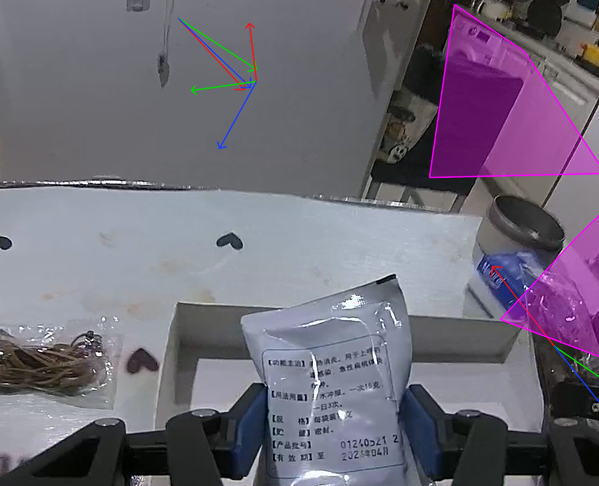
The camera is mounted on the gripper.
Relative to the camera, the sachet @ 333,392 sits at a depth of 14 centimeters.
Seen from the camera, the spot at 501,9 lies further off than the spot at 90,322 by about 199 centimeters.
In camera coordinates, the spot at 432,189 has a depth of 141 centimeters.
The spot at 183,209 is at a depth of 50 centimeters.
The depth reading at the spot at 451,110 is 121 centimeters.
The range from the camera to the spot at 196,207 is 51 centimeters.
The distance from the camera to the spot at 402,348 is 14 centimeters.
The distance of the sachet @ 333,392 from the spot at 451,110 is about 124 centimeters.
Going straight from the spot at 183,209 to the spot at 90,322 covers 19 centimeters.
